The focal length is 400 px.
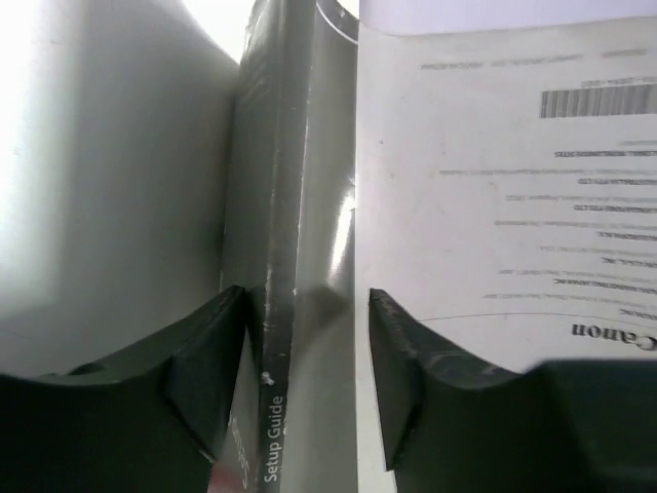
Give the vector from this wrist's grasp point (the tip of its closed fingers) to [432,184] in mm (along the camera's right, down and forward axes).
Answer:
(56, -47, 33)

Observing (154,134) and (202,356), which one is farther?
(154,134)

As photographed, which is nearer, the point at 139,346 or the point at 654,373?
the point at 654,373

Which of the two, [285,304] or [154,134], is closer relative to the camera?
[285,304]

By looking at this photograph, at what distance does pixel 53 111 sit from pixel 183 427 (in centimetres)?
9.0

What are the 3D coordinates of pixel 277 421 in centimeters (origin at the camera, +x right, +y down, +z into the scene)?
(-1.2, 4.9, 11.4)

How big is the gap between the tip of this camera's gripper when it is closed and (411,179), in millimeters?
75

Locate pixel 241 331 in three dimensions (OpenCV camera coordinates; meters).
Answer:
(-0.026, 0.027, 0.134)

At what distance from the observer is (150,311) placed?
0.509 ft

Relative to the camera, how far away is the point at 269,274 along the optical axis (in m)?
0.112

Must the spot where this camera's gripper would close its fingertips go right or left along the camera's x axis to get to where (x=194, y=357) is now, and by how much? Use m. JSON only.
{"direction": "left", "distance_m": 0.022}

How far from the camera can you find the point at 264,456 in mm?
114

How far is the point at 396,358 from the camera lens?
0.088 m

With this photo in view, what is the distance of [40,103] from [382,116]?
12.8 centimetres

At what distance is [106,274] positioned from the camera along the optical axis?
134mm

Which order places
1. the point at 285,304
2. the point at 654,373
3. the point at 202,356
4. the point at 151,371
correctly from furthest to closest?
the point at 285,304
the point at 202,356
the point at 151,371
the point at 654,373

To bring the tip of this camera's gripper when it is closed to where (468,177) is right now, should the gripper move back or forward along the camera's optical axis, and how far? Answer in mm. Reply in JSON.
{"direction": "forward", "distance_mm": 33}

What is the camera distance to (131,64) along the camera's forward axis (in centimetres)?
12.8

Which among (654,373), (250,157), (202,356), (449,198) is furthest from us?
(449,198)

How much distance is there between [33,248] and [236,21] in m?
0.130

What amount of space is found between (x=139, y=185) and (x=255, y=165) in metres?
0.042

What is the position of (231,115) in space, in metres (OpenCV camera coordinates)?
(-0.042, -0.063, 0.187)

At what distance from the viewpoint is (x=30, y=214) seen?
0.107 metres

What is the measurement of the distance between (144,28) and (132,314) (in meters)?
0.098

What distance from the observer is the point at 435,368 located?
7.5 cm

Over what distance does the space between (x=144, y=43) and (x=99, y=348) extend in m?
0.103

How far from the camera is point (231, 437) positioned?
0.442 ft
